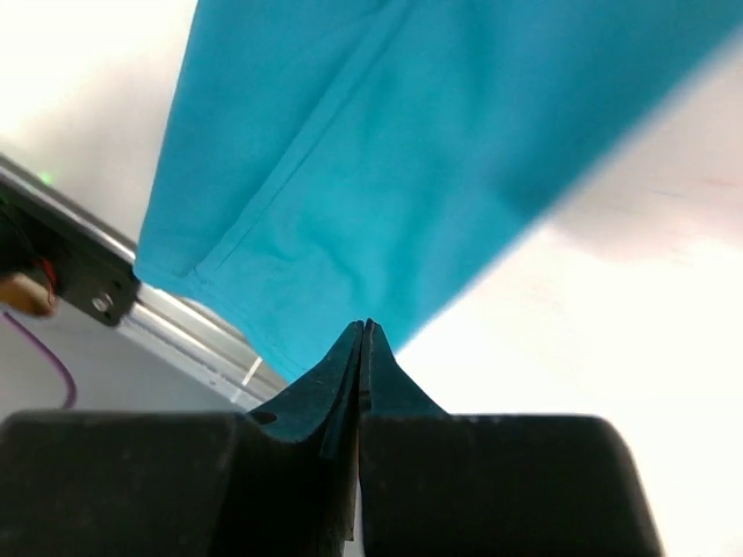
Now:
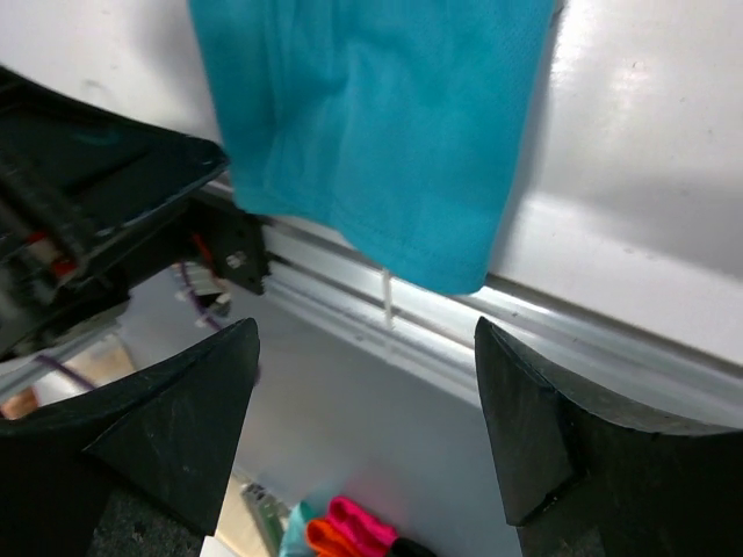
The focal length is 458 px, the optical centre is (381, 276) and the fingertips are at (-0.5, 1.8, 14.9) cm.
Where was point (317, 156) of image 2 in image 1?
[248, 286]
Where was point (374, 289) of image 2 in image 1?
[242, 358]
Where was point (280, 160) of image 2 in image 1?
[210, 274]
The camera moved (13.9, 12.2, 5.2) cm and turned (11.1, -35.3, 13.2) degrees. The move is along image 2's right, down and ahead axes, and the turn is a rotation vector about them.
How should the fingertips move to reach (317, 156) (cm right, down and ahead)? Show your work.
In image 1: (248, 286)
Lens distortion: small
With the camera's turn undone = (248, 286) rotated by (-11.1, 35.3, -13.2) degrees = (556, 377)
Shift in x = 556 - 317 = 239 px
Pixels from centre = 556 - 381 = 175 px
Depth = (focal length * move right - pixels from centre * move ahead) / shift = (458 * 13.9 - 175 * 5.2) / 239 = (6366.2 - 910) / 239 = 5456.2 / 239 = 22.8 cm
Right of the camera = (x - centre x) * depth / focal length = (317 - 381) * 22.8 / 458 = -3.2 cm
Down from the camera = (y - centre y) * depth / focal length = (156 - 276) * 22.8 / 458 = -6.0 cm
Offset = (right, down, depth) - fingertips = (-3.2, -6.0, 22.8) - (-0.5, 1.8, 14.9) = (-2.7, -7.8, 7.9) cm
Would closing now pinch that exact spot? no
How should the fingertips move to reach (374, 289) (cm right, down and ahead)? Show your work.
In image 1: (242, 358)
Lens distortion: small
With the camera's turn undone = (242, 358) rotated by (-11.1, 35.3, -13.2) degrees = (569, 457)
Shift in x = 569 - 374 = 195 px
Pixels from centre = 569 - 381 = 188 px
Depth = (focal length * move right - pixels from centre * move ahead) / shift = (458 * 13.9 - 188 * 5.2) / 195 = (6366.2 - 977.6) / 195 = 5388.6 / 195 = 27.6 cm
Right of the camera = (x - centre x) * depth / focal length = (374 - 381) * 27.6 / 458 = -0.4 cm
Down from the camera = (y - centre y) * depth / focal length = (289 - 276) * 27.6 / 458 = 0.8 cm
Offset = (right, down, depth) - fingertips = (-0.4, 0.8, 27.6) - (-0.5, 1.8, 14.9) = (0.1, -1.0, 12.7) cm
Would closing now pinch that exact spot? no
